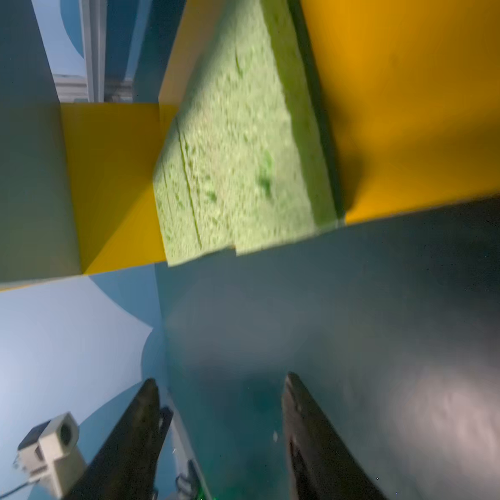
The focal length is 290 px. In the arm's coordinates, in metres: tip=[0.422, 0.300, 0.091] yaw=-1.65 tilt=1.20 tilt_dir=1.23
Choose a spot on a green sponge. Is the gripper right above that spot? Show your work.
Green sponge: at (251, 138)
Where the gripper would land: (381, 341)
Gap right in the picture ≈ -0.050 m
Gap up in the picture ≈ 0.081 m
Picture right, in the arm's axes = (cos(yaw), sin(yaw)) = (cos(-1.65), sin(-1.65)) = (-0.079, -0.997)
Picture up, in the arm's axes = (-sin(yaw), cos(yaw)) = (0.997, -0.079)
Move = gap right × picture right + gap up × picture up = -0.050 × (-0.079, -0.997) + 0.081 × (0.997, -0.079) = (0.085, 0.043) m
Target = tip + move = (0.422, 0.300) + (0.085, 0.043) = (0.507, 0.343) m
Length of the move = √(0.085² + 0.043²) = 0.095 m
Lined up (within 0.02 m)? 0.095 ≥ 0.02, so no
